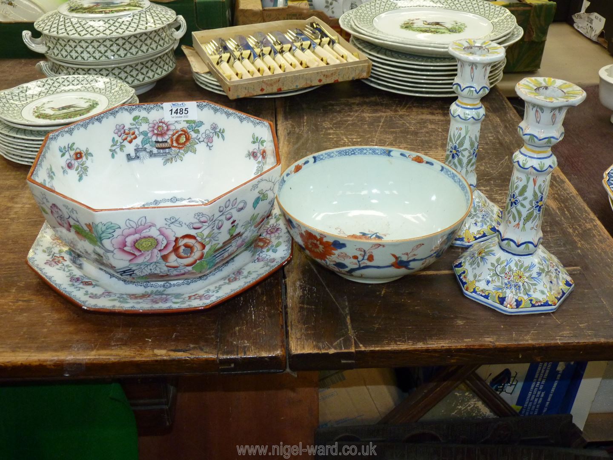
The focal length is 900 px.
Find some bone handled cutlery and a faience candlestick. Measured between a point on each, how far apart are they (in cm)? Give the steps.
Bone handled cutlery: at (316, 47), depth ~ 147.4 cm
Faience candlestick: at (519, 228), depth ~ 97.6 cm
Gap across the image ~ 36.6 cm
Depth gap = 147.4 - 97.6 = 49.8 cm
Distance = sqrt(gap across the image**2 + depth gap**2) = sqrt(36.6**2 + 49.8**2) = 61.8 cm
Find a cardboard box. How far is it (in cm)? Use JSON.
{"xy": [286, 76], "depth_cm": 135.8}
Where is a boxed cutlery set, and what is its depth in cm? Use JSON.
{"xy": [278, 56], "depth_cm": 145.3}
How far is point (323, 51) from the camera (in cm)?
145.6
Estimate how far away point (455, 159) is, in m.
1.08
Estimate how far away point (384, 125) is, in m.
1.35
